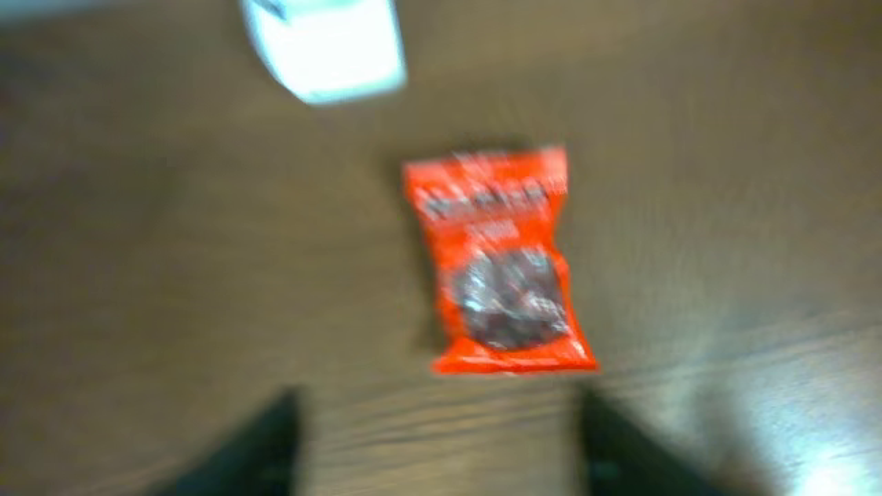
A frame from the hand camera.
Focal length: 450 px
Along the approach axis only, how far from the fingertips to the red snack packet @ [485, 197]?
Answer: 23.5 centimeters
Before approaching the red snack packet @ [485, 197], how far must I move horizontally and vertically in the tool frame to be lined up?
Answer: right: 3.1 centimeters and down: 3.6 centimeters
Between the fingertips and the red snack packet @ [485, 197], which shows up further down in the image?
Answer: the fingertips
